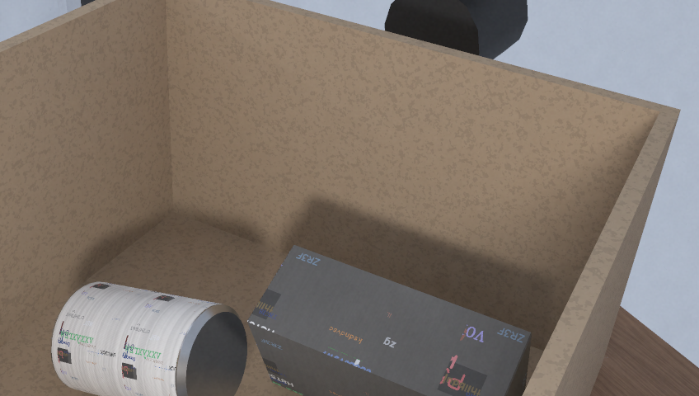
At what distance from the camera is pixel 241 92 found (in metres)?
0.71

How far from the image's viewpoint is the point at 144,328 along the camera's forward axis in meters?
0.56

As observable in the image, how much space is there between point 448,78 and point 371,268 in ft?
0.61

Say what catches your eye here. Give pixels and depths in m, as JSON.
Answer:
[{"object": "can", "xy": [147, 343], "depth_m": 0.553}]

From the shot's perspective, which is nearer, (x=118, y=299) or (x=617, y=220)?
(x=617, y=220)

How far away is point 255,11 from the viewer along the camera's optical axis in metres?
0.67

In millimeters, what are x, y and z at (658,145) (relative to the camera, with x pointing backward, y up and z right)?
(-527, 31, 180)

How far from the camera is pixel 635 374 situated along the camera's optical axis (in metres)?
0.68

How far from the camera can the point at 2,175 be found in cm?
60.1

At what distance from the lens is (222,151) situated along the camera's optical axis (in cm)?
75.1

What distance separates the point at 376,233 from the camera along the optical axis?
0.72 m

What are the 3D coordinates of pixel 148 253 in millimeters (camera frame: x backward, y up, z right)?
(-759, -47, -169)

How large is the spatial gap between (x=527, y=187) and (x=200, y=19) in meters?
0.28

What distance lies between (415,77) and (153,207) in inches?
10.90

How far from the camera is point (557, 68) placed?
3.39m

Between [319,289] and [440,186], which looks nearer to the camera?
[319,289]

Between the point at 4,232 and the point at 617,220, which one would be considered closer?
the point at 617,220

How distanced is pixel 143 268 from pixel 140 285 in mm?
23
